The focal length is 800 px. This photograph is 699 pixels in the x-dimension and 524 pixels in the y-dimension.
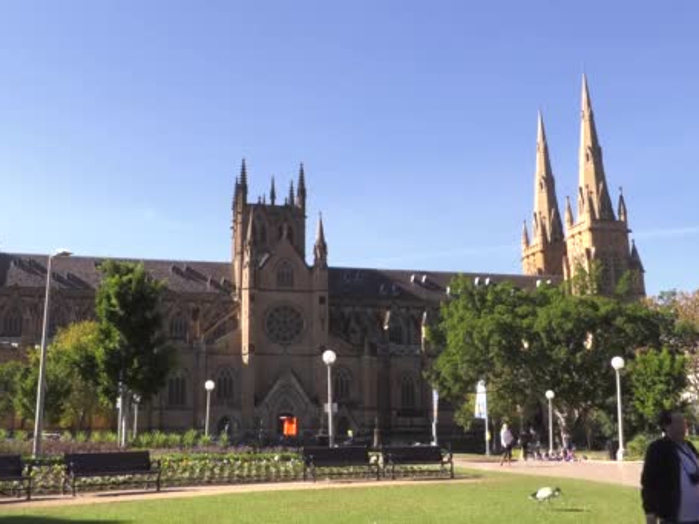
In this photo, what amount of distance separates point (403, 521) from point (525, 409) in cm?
5033

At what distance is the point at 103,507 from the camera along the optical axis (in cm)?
1873

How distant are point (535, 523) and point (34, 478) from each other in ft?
47.9

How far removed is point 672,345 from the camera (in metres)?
61.2

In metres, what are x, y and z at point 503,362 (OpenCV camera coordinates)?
(11.39, 7.43, 59.38)

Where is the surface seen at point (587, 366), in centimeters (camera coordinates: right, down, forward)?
(1734, 765, 5852)

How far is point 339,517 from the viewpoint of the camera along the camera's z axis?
16.4 meters

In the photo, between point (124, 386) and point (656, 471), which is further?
point (124, 386)

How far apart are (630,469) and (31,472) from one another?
2306cm

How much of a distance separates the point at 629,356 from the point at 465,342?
1238 centimetres

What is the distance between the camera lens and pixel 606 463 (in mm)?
39177

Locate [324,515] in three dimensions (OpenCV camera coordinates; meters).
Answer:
(-0.53, 5.29, 16.71)

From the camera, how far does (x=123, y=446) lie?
38.7 meters

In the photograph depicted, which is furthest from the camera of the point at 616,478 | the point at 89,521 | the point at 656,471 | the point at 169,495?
the point at 616,478

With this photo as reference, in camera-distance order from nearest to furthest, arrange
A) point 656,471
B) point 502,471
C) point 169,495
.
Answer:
point 656,471 < point 169,495 < point 502,471

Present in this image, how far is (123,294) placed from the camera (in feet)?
130

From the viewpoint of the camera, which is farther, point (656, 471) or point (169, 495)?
point (169, 495)

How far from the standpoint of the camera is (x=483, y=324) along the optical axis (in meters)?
60.1

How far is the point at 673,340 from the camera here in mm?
61320

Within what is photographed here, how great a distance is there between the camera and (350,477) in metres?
27.6

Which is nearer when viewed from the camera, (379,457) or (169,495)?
(169,495)

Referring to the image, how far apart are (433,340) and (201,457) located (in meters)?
45.4

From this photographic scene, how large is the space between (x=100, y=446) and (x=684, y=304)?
50.0m
